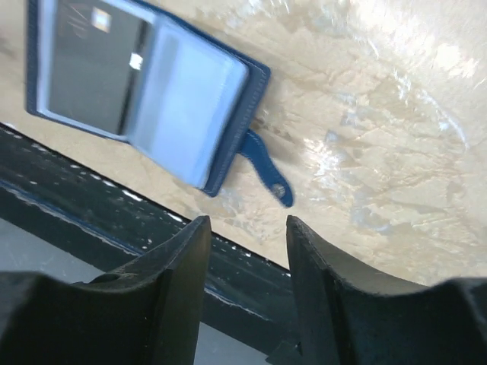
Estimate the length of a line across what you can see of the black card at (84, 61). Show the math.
Actual size ≈ 5.4 cm
Edges: (53, 54), (138, 74)
Size in the image = √((138 - 53)² + (74 - 54)²) = 87 px
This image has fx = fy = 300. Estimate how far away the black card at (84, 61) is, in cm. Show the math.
Distance = focal length × actual size / size in the image = 300 × 5.4 / 87 = 18.6 cm
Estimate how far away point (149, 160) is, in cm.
24.7
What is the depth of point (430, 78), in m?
0.175
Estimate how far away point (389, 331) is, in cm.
4.7
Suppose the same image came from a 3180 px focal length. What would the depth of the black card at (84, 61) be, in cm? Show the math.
Distance = focal length × actual size / size in the image = 3180 × 5.4 / 87 = 197.4 cm
